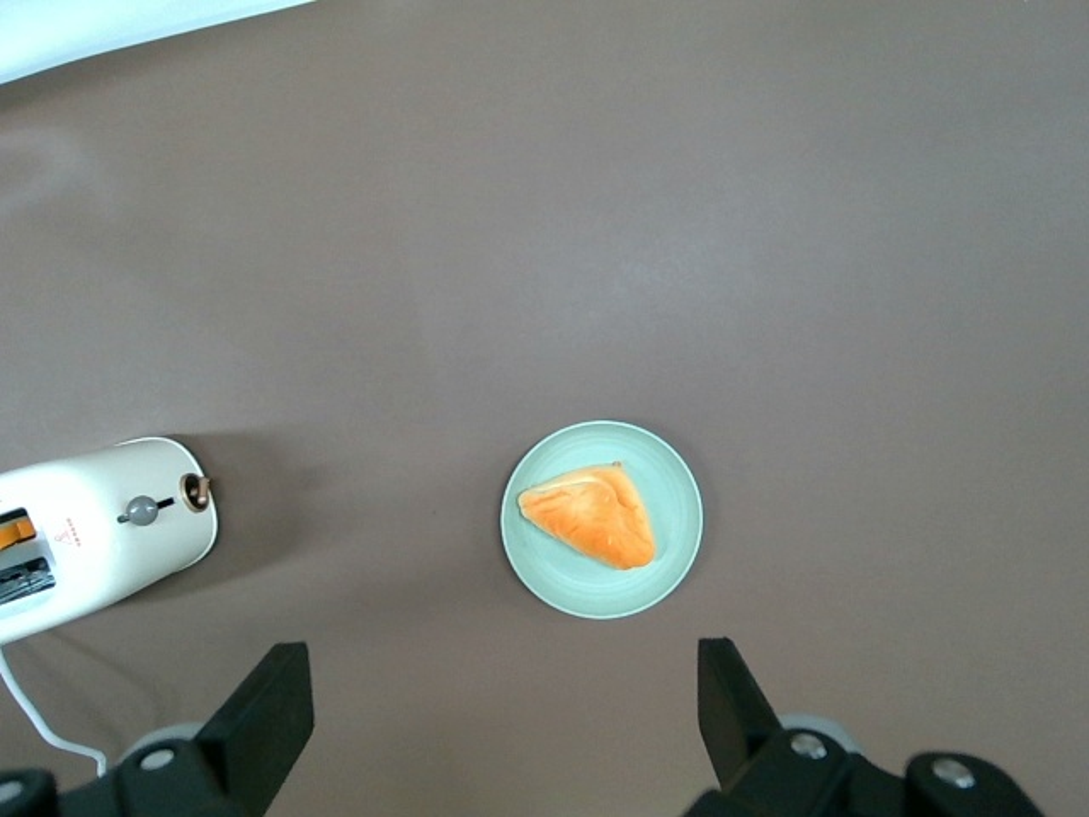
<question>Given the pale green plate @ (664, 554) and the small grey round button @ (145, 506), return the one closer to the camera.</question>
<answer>small grey round button</answer>
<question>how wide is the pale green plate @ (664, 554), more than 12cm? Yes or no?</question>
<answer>Yes</answer>
